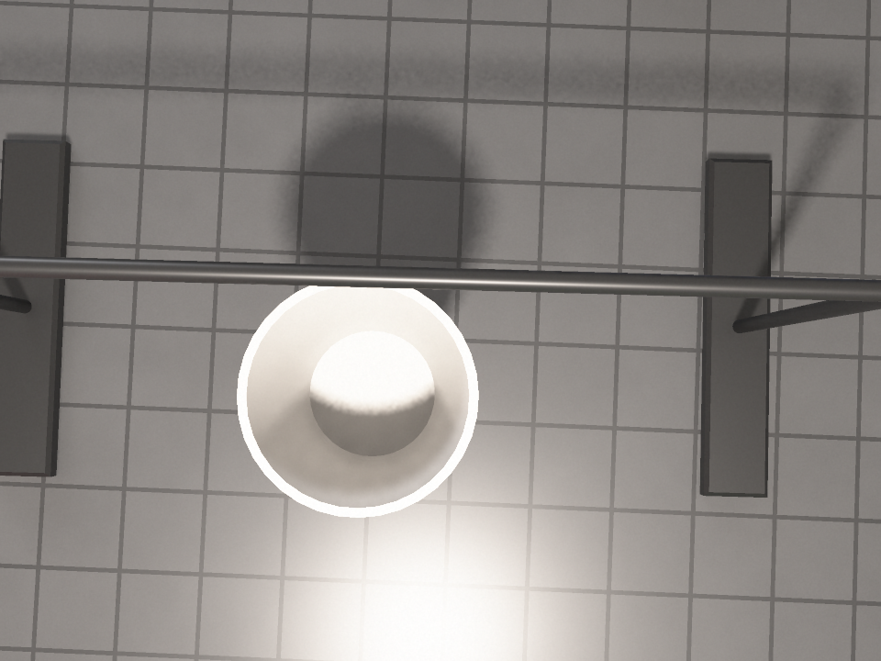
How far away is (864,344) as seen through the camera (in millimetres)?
535

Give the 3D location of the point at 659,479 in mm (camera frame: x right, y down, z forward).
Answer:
(105, 71, 532)

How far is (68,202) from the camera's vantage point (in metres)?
0.537

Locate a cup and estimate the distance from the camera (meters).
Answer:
(357, 398), 0.423 meters

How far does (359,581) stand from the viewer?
0.530 m

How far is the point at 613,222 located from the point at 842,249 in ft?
0.366

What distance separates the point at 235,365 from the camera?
21.08 inches

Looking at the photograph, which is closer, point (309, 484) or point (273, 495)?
point (309, 484)

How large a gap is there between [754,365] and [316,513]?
8.64 inches

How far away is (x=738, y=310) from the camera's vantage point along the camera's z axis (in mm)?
524

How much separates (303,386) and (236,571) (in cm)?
15.7

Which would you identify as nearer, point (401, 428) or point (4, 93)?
point (401, 428)

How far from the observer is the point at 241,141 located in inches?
21.29

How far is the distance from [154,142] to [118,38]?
2.16 inches

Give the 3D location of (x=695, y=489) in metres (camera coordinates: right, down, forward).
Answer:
(0.122, 0.076, 0.532)

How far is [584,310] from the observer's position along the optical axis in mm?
536

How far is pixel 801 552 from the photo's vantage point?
0.530 metres

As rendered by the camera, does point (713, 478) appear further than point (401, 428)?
Yes
